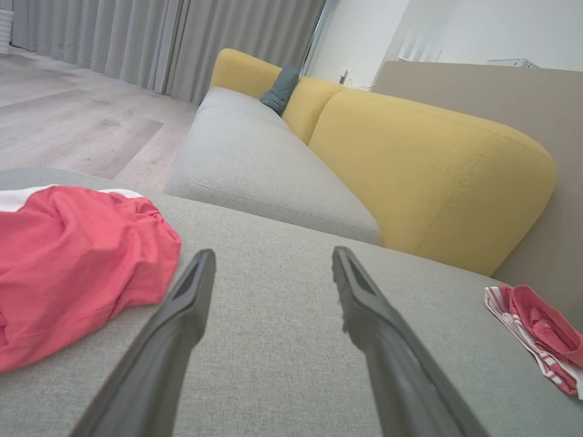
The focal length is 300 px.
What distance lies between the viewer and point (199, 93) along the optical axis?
11.491ft

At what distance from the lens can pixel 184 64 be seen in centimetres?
334.2

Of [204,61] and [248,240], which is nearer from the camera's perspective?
[248,240]

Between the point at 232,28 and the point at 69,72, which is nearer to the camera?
the point at 69,72

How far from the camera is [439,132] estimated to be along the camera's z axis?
80.5 centimetres

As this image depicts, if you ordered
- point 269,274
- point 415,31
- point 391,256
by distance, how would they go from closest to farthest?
point 269,274 < point 391,256 < point 415,31

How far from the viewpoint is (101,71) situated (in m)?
3.156

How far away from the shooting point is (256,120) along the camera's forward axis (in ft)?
4.828

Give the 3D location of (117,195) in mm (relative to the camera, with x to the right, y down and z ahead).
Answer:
(-196, -27, 322)

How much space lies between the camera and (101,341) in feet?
0.661

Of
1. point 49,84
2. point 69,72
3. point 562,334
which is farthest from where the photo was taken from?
point 69,72

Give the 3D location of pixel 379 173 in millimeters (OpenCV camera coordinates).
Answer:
(283, -145, 981)

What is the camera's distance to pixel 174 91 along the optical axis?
3436mm

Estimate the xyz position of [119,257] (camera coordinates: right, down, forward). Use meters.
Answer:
(-0.139, 0.031, 0.230)

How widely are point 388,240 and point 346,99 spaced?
2.747 ft

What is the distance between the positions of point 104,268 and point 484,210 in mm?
804

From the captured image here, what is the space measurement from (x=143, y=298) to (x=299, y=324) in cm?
14.7

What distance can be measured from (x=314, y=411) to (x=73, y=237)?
0.737ft

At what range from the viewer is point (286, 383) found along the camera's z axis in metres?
0.230

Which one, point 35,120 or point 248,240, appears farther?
point 35,120

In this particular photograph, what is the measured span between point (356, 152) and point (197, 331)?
116.3 cm

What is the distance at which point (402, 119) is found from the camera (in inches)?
37.97

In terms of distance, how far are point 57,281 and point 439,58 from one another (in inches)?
85.16
